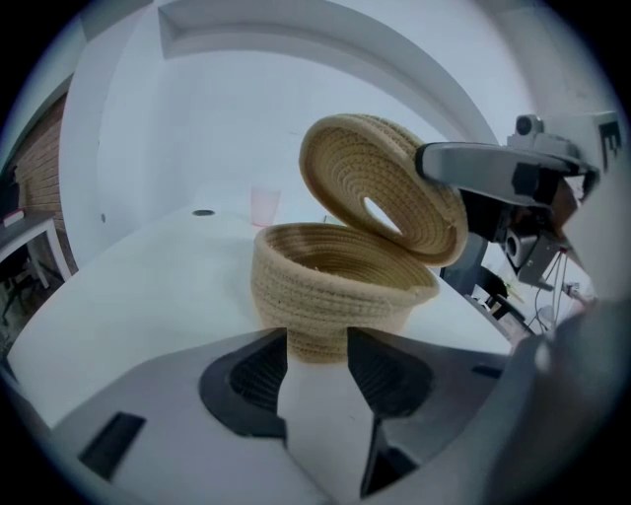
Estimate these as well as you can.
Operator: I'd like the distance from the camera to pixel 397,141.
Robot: Pixel 397,141 sits about 7.4 cm away.
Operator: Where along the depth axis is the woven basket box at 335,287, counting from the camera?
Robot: Roughly 8.6 cm from the viewpoint.
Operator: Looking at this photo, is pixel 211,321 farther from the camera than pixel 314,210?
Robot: no
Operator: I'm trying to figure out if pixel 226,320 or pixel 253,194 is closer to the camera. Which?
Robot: Pixel 226,320 is closest.
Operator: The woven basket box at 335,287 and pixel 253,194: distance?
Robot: It comes to 34.4 cm.
